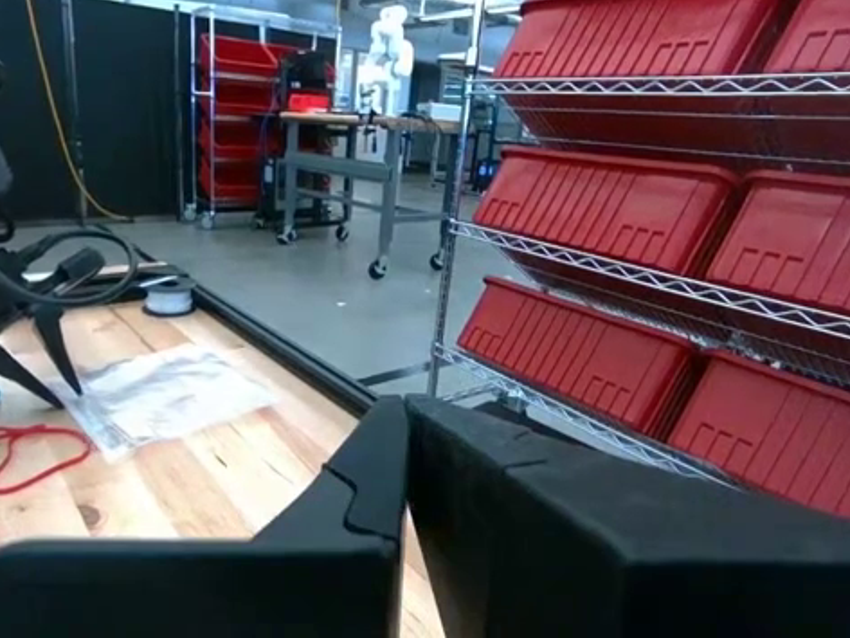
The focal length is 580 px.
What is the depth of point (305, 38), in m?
4.96
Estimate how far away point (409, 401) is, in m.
0.10
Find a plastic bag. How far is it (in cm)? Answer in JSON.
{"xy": [168, 393], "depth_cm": 52.1}
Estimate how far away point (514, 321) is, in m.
1.47
